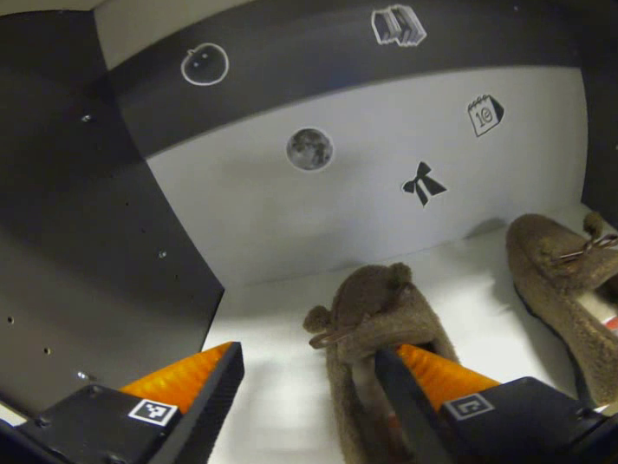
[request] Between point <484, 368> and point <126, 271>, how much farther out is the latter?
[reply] ~3.4 centimeters
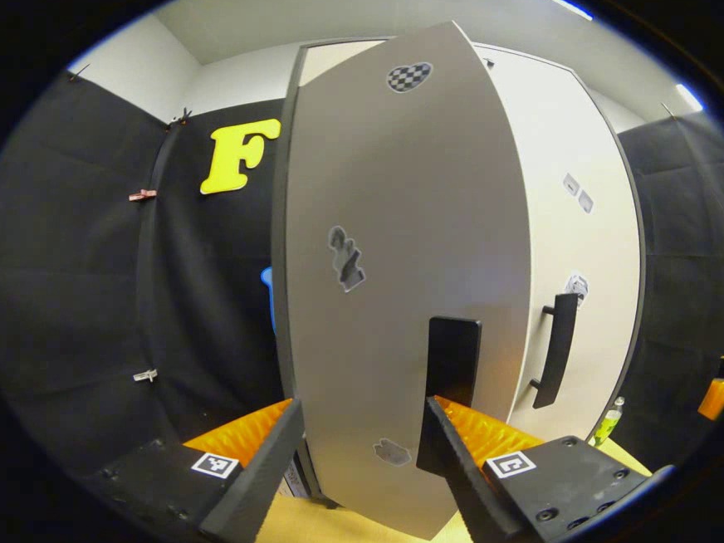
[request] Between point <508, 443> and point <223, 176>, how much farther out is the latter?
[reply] ~71.6 centimeters
